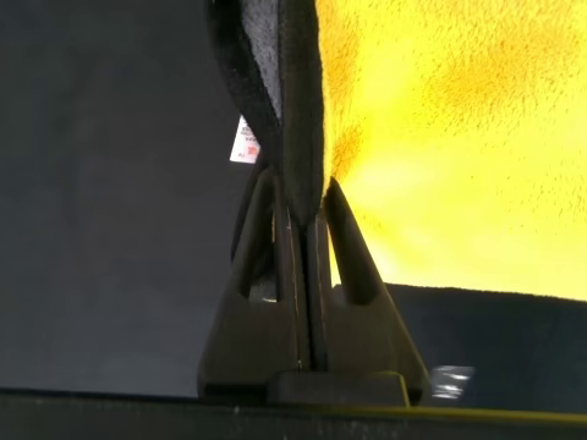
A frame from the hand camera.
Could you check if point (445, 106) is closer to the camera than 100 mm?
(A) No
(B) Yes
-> A
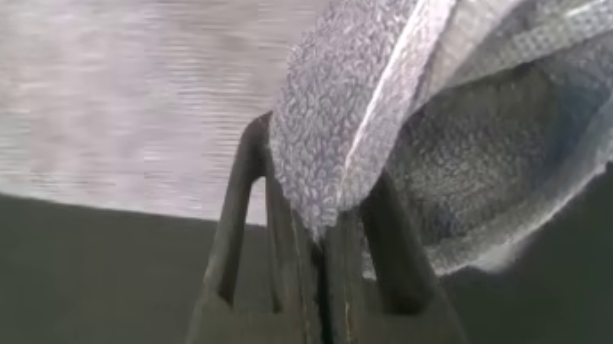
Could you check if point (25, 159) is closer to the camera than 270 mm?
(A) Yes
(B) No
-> A
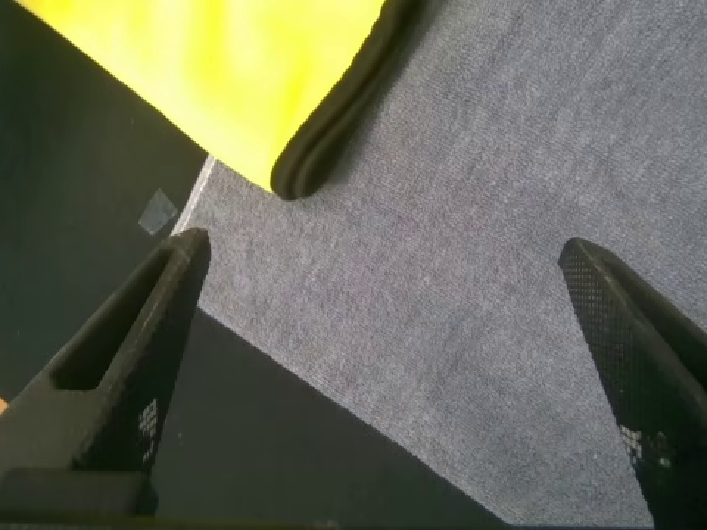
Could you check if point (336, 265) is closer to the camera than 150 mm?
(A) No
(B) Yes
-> A
